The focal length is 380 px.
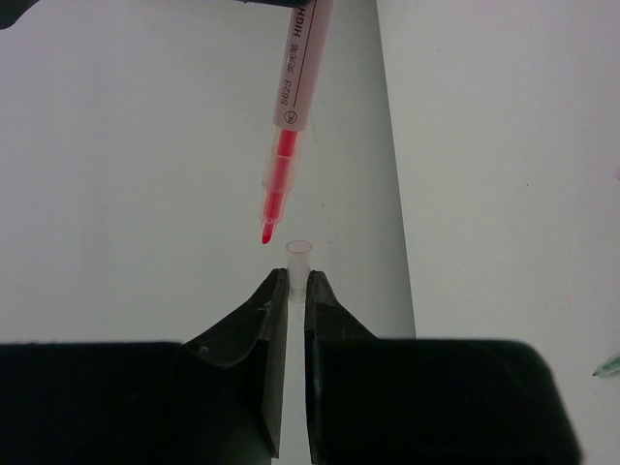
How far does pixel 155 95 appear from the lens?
0.724m

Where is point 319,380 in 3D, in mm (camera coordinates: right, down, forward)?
(1, 17, 44)

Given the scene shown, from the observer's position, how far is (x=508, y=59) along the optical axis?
363 mm

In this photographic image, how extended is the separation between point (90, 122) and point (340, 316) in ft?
2.532

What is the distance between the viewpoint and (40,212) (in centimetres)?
66.8

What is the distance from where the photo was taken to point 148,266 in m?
0.682

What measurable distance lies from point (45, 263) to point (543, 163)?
75.9 centimetres

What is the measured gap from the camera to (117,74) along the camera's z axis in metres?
0.718

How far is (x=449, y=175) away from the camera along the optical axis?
49.8cm

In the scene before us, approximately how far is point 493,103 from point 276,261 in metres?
0.457

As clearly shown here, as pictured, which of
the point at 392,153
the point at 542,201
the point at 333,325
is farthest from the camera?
the point at 392,153

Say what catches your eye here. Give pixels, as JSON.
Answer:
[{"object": "clear cap", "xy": [298, 254]}]

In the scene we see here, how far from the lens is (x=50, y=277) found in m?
0.658

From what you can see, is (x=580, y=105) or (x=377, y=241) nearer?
(x=580, y=105)

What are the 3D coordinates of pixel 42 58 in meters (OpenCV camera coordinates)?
(-0.506, -0.335, 0.699)

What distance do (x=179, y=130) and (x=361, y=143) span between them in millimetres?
357

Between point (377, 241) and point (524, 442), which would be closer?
point (524, 442)

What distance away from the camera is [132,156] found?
0.702 meters
